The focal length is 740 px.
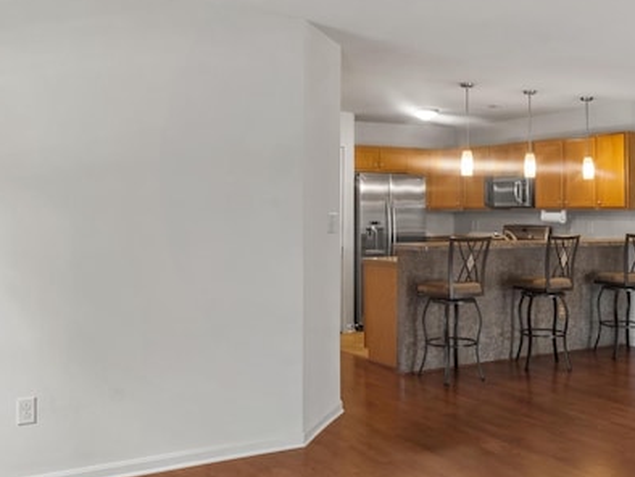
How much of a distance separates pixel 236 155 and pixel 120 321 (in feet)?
3.53

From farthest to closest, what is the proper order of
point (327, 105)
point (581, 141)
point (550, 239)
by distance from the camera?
point (581, 141) → point (550, 239) → point (327, 105)

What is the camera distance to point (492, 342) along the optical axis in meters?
6.61

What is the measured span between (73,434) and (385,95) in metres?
4.33

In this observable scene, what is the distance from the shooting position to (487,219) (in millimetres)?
9198

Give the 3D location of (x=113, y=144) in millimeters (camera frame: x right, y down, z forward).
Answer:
(-1022, -474, 3863)

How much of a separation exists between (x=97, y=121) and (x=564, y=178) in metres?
5.34

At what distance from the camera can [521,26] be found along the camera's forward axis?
14.3 feet

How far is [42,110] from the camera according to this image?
3.72 metres

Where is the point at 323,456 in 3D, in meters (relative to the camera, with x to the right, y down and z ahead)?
(0.03, 1.20, 4.02)

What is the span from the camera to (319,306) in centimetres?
456

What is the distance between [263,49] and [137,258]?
135 centimetres

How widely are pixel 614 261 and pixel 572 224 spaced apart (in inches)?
37.4

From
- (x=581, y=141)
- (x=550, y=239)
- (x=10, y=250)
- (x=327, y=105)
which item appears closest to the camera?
(x=10, y=250)

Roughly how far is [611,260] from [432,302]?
2267 mm

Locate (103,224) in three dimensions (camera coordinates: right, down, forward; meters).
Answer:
(-1.07, -0.07, 3.84)

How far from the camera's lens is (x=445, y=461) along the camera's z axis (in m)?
3.90

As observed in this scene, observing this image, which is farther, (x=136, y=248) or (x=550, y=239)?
(x=550, y=239)

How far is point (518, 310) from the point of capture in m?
6.73

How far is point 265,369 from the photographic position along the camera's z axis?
13.8 ft

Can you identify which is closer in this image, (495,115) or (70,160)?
(70,160)

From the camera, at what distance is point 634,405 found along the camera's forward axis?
493 centimetres

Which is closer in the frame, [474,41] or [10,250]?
[10,250]
